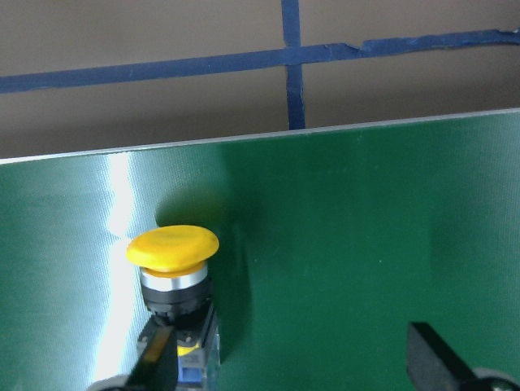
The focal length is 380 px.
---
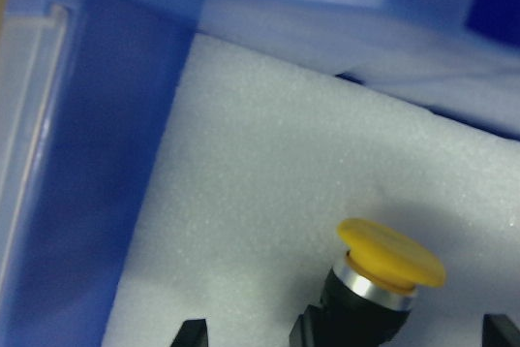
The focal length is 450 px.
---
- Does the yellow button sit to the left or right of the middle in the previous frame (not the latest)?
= left
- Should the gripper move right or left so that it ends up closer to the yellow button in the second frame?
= right
